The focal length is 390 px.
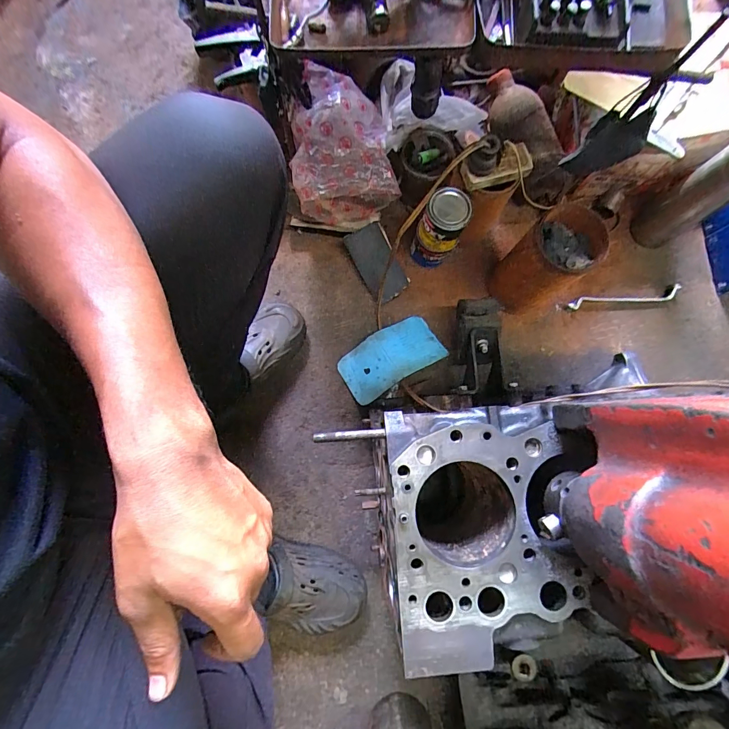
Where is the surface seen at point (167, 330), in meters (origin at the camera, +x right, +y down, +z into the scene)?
(-0.130, -0.023, 0.255)

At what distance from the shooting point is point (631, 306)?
0.723 metres

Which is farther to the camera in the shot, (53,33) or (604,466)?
(53,33)

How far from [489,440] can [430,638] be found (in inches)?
7.32

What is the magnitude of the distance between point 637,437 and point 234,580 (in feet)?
0.915

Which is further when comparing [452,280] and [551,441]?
[452,280]

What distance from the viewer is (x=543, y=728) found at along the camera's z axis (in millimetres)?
533

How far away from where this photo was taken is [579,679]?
608mm

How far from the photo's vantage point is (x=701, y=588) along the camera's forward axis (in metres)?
0.193

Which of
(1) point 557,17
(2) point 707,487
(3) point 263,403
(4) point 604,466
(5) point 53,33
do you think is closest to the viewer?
(2) point 707,487

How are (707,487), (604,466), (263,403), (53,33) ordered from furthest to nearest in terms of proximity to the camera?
(53,33) → (263,403) → (604,466) → (707,487)

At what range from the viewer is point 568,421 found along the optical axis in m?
0.352

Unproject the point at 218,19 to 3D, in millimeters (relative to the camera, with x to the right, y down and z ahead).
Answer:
(-242, -573, 640)

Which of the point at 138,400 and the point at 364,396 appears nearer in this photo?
the point at 138,400

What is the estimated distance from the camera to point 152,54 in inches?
33.12

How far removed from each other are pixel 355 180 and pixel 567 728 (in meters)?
0.844

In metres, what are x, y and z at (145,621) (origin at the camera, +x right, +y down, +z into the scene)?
(-0.120, 0.141, 0.211)

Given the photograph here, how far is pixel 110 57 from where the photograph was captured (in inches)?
32.41

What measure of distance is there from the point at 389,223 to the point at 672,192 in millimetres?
500

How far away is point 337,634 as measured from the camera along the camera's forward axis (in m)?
0.617

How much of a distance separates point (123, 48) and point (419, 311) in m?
0.860

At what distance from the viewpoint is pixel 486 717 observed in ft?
1.762

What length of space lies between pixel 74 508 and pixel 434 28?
0.581 metres
